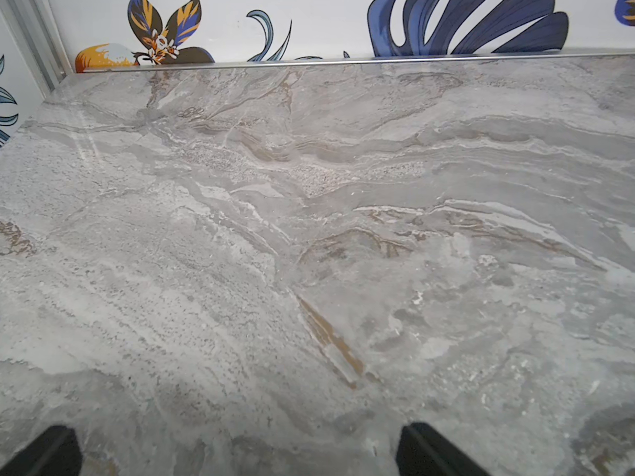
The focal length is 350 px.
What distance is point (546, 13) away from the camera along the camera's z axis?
0.412 meters

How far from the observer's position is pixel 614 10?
41.3 centimetres

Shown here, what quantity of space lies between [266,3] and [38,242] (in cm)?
33.3

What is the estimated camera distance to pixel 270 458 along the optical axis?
140mm

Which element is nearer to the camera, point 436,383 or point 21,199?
point 436,383

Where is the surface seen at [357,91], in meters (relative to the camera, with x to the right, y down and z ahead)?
(0.033, -0.126, 0.346)

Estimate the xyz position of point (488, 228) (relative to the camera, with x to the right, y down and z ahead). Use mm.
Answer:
(97, -5, 237)

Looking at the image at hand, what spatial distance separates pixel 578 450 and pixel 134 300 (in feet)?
0.678

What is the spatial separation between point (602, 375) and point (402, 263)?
0.302 ft

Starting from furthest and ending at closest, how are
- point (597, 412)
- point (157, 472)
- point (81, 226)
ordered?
1. point (81, 226)
2. point (597, 412)
3. point (157, 472)

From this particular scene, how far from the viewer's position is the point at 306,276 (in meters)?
0.203

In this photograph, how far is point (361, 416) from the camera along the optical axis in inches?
6.15

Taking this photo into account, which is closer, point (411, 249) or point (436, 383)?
point (436, 383)

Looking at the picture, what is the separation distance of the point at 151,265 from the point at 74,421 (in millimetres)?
88

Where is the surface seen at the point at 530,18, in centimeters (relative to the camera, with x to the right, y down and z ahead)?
(20.5, -20.4, 41.3)

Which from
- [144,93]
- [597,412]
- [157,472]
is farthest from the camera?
[144,93]

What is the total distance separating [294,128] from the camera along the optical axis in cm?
30.3

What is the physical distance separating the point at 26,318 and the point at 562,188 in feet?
1.102

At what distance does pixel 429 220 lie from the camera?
9.41 inches

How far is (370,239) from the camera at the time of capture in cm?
22.5

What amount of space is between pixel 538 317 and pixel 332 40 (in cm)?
34.5

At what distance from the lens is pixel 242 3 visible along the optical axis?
0.387 metres

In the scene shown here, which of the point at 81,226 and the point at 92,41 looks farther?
the point at 92,41
